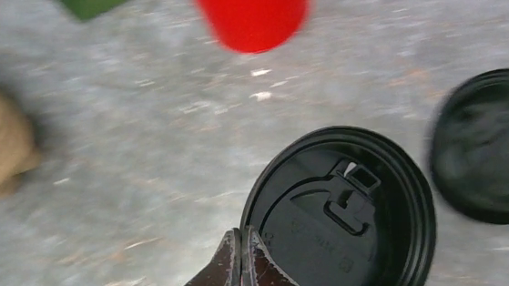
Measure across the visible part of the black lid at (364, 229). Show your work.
Real span ≈ 8.1 cm
Opposite edges: (281, 153), (422, 283)
Span in the image = √((422 - 281)² + (283 - 153)²) = 192 px
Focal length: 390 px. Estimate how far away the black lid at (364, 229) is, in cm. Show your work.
Distance from the camera = focal length × real span / span in the image = 390 × 8.1 / 192 = 16.5 cm
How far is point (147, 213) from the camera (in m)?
0.365
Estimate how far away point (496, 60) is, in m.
0.313
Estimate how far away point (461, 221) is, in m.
0.293
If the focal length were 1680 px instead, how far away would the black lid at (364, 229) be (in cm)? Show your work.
Distance from the camera = focal length × real span / span in the image = 1680 × 8.1 / 192 = 70.9 cm
